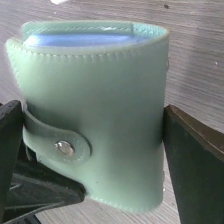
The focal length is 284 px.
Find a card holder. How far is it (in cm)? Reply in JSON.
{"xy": [100, 89], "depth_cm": 11.9}
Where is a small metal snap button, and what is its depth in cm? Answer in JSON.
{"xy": [65, 147], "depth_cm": 13.8}
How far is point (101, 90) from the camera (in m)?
0.12
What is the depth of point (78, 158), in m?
0.14
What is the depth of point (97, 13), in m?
0.36
